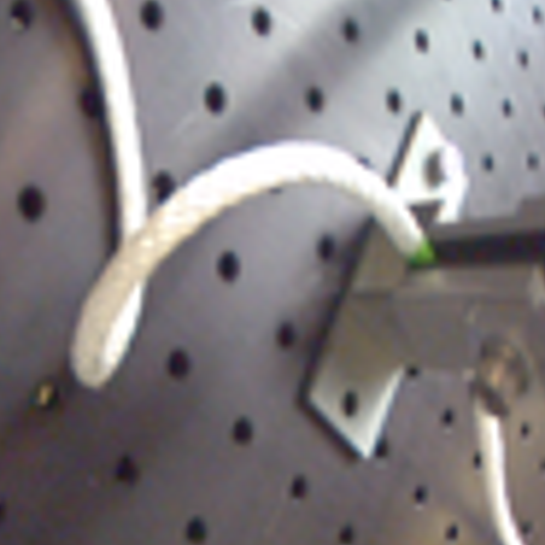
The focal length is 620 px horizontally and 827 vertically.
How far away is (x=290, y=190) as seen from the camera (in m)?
0.18

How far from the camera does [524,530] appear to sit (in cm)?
26.1

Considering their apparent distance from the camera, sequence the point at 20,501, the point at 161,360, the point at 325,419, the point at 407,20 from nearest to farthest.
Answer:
1. the point at 20,501
2. the point at 161,360
3. the point at 325,419
4. the point at 407,20

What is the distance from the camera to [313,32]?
187 millimetres

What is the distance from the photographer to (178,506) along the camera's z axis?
160mm

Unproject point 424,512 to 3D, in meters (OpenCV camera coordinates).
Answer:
(0.056, 0.066, 0.215)

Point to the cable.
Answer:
(131,284)

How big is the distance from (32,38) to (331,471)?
12.9cm

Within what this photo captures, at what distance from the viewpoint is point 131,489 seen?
0.15m

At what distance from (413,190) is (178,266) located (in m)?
0.09

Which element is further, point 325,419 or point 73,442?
point 325,419

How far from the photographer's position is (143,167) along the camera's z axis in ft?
0.51

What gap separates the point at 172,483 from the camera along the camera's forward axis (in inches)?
6.26

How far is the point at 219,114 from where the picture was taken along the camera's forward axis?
17.1cm

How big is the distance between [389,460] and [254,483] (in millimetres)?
55

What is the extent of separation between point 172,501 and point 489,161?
16.4cm

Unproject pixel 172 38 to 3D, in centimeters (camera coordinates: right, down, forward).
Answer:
(-2.7, -4.7, 15.9)

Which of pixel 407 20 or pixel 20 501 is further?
pixel 407 20
